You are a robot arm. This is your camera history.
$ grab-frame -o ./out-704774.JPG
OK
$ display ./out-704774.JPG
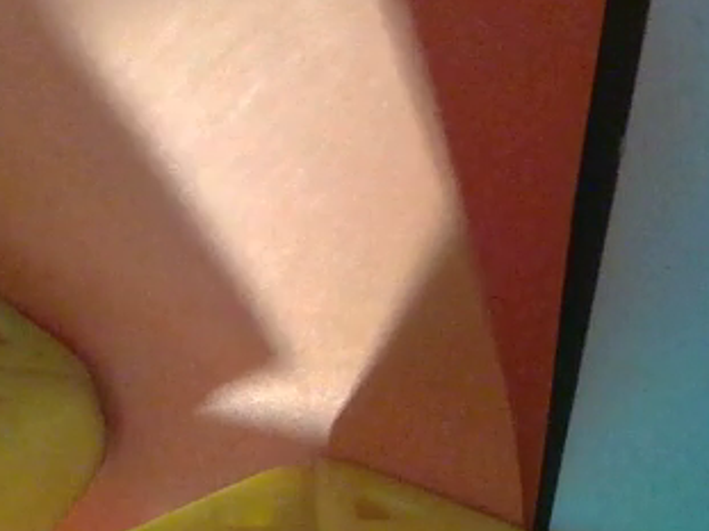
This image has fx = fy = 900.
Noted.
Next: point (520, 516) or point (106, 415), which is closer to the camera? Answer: point (520, 516)
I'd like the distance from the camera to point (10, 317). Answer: 0.118 meters
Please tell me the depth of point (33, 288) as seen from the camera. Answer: 0.116 meters
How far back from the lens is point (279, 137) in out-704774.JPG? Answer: 0.076 meters
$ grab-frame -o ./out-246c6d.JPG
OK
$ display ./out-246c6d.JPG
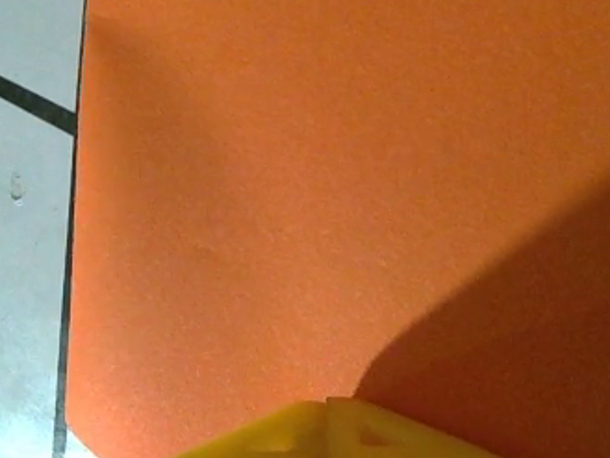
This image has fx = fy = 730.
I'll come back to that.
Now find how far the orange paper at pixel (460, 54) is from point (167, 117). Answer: 0.047 meters
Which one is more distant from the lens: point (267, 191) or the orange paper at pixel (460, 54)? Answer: point (267, 191)
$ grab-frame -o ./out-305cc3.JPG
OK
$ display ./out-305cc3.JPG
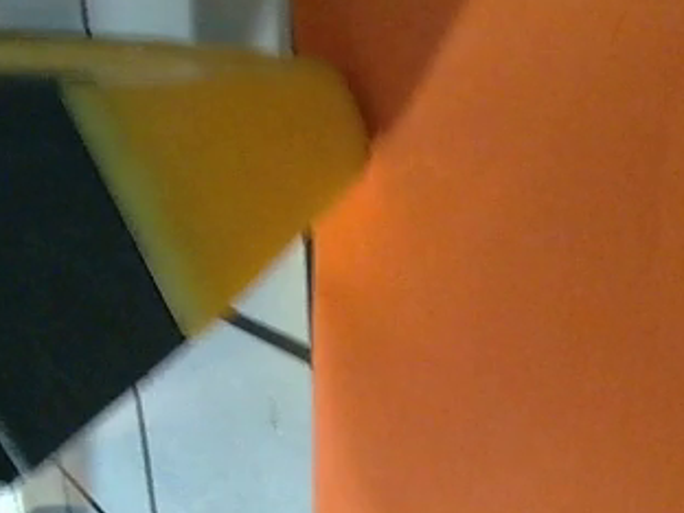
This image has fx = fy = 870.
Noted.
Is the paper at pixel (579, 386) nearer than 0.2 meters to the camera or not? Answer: yes
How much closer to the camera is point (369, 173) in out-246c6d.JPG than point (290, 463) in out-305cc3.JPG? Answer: 0.093 meters
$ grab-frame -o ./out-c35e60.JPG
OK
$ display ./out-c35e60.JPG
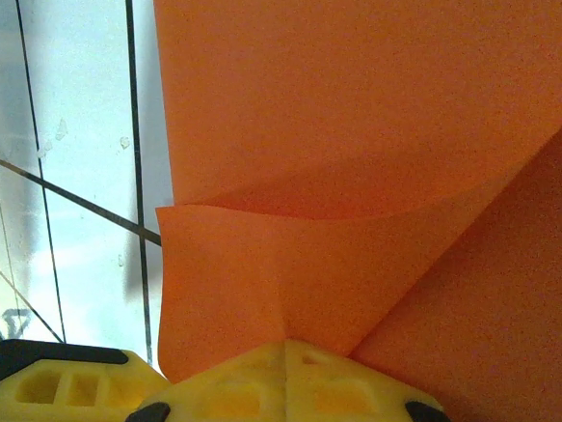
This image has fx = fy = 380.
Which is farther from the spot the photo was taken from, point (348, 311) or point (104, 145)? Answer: point (104, 145)
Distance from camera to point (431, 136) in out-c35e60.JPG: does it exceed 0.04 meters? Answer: yes
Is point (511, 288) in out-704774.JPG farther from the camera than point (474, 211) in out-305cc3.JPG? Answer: no
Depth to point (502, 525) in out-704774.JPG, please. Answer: 0.079 meters
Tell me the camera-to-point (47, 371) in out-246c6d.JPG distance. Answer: 0.141 meters
